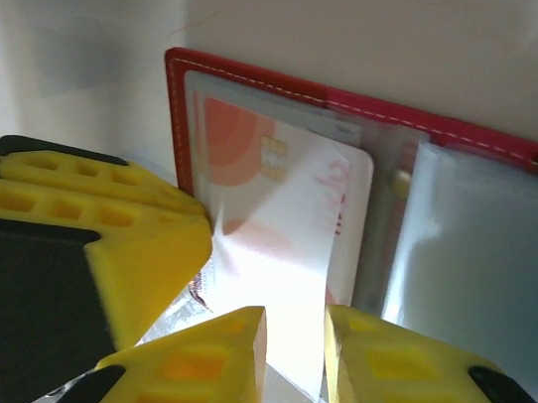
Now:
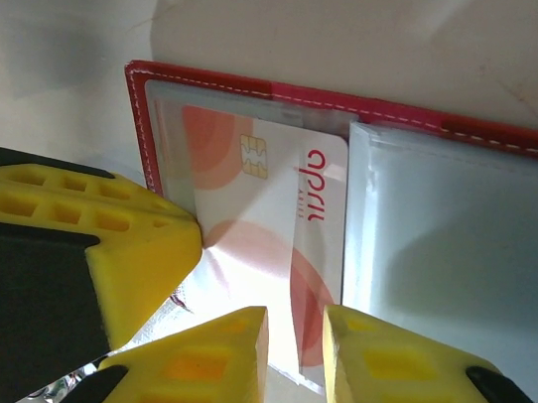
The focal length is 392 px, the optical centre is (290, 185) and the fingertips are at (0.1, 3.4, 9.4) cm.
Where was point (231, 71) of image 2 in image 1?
[281, 71]
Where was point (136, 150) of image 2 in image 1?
[168, 142]
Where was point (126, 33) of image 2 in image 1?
[165, 38]
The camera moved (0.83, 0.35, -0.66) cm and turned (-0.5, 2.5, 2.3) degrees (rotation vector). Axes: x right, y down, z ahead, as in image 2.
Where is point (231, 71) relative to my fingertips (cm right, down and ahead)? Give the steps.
In image 1: (281, 71)
Lens distortion: small
Corrected for the turn = (281, 71) rotated by (0.5, -2.5, -2.3) degrees = (259, 68)
Parallax in x = 259 - 231 = 28 px
Pixels from centre = 259 - 290 = -31 px
Depth = (focal length × move right - pixels from centre × move ahead) / parallax = (392 × 0.83 - (-31) × (-0.66)) / 28 = (325.36 - 20.46) / 28 = 304.9 / 28 = 10.9 cm
Right of the camera = (x - centre x) × depth / focal length = (231 - 290) × 10.9 / 392 = -1.6 cm
Down from the camera = (y - centre y) × depth / focal length = (71 - 185) × 10.9 / 392 = -3.2 cm
From the fingertips = (right, down, depth) - fingertips = (-1.6, -3.2, 10.9) - (0.1, 3.4, 9.4) = (-1.7, -6.6, 1.5) cm
Between the fingers? no
